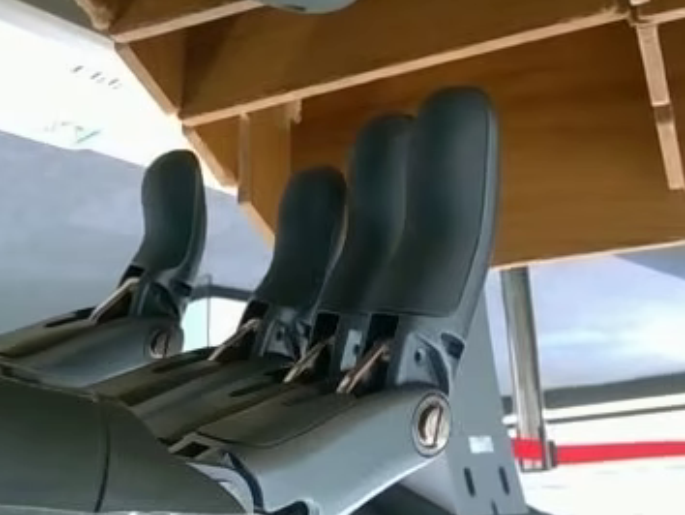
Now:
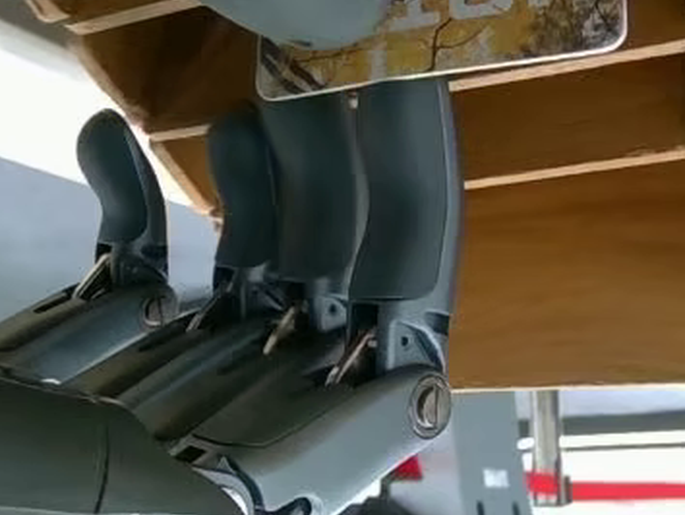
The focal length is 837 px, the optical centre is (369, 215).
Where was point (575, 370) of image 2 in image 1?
[525, 248]
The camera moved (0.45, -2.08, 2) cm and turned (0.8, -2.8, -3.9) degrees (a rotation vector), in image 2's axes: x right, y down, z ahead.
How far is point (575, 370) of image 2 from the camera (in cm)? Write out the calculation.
Same point in image 1: (525, 248)
Lens distortion: small
Without the rotation = (525, 248) rotated by (-0.8, 2.8, 3.9) degrees = (565, 272)
Disparity in y = 272 - 370 = -98 px
Pixels from centre = 272 - 215 = 57 px
Depth = (focal length * move down - pixels from centre * move ahead) / disparity = (837 * (-2.08) - 57 * 2) / (-98) = (-1740.96 - 114) / (-98) = -1854.96 / (-98) = 18.9 cm
